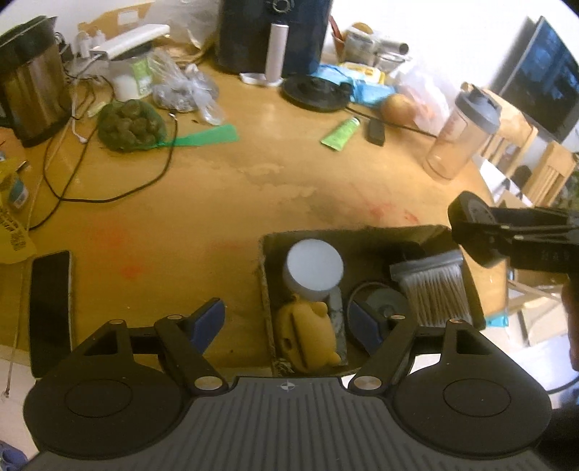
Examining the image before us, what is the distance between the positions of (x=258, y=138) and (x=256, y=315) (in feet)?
0.917

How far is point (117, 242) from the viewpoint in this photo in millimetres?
279

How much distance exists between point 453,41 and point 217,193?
2.987 ft

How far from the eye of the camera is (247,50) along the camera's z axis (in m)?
0.457

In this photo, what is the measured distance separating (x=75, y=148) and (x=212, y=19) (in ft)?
1.378

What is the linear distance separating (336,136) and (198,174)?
232 mm

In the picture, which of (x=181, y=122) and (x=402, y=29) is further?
(x=402, y=29)

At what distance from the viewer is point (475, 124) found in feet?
0.940

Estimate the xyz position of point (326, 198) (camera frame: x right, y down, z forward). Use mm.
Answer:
(55, -50, 360)

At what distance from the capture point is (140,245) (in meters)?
0.282

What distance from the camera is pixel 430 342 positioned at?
0.264 ft

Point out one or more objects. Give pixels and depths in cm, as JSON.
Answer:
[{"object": "round wooden counter", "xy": [217, 203], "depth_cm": 33.2}]

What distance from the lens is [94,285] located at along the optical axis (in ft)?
0.793

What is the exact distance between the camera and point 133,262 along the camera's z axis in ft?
0.884

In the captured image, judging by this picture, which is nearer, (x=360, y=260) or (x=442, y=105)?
(x=360, y=260)

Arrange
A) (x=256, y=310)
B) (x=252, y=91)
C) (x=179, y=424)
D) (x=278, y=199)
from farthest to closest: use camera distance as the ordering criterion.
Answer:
(x=252, y=91) → (x=278, y=199) → (x=256, y=310) → (x=179, y=424)

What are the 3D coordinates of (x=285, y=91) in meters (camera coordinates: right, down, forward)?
(-0.002, -0.280, 0.471)

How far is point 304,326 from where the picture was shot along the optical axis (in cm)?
20.4
